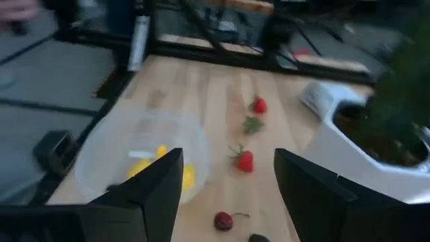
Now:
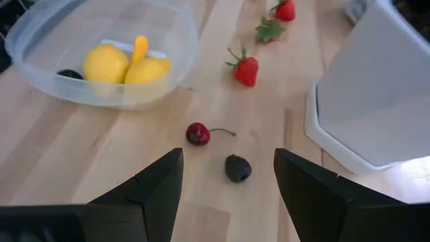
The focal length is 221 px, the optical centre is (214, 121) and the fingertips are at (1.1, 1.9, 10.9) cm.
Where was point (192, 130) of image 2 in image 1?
[218, 219]
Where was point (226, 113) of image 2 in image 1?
[237, 198]
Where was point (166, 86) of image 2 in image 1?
[195, 188]
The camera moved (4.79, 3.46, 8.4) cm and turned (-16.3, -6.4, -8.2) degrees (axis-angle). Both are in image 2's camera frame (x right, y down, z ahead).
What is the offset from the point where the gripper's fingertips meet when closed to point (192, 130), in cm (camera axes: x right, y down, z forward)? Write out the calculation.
In image 1: (218, 219)
Lens distortion: small
Without the rotation = (218, 219) rotated by (16.3, 6.4, 8.2) degrees = (233, 152)
Disparity in x = 233 - 192 = 41 px
Pixels from centre = 233 - 214 = 19 px
Depth = (focal length × move right - pixels from centre × move ahead) / disparity = (221 × 4.79 - 19 × 8.4) / 41 = (1058.59 - 159.6) / 41 = 898.99 / 41 = 21.9 cm
Right of the camera = (x - centre x) × depth / focal length = (192 - 214) × 21.9 / 221 = -2.2 cm
Down from the camera = (y - centre y) × depth / focal length = (130 - 121) × 21.9 / 221 = 0.9 cm
Offset = (right, down, depth) - fingertips = (-2.2, 0.9, 21.9) - (1.1, 1.9, 10.9) = (-3.3, -1.0, 11.0) cm
If I closed now, would that point be between the fingertips? no
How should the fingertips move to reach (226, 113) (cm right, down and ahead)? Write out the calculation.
In image 1: (237, 198)
Lens distortion: small
Without the rotation = (237, 198) rotated by (16.3, 6.4, 8.2) degrees = (254, 137)
Disparity in x = 254 - 226 = 28 px
Pixels from centre = 254 - 214 = 40 px
Depth = (focal length × move right - pixels from centre × move ahead) / disparity = (221 × 4.79 - 40 × 8.4) / 28 = (1058.59 - 336) / 28 = 722.59 / 28 = 25.8 cm
Right of the camera = (x - centre x) × depth / focal length = (226 - 214) × 25.8 / 221 = 1.4 cm
Down from the camera = (y - centre y) × depth / focal length = (113 - 121) × 25.8 / 221 = -0.9 cm
Offset = (right, down, depth) - fingertips = (1.4, -0.9, 25.8) - (1.1, 1.9, 10.9) = (0.3, -2.8, 14.9) cm
If I closed now, would that point be between the fingertips? no
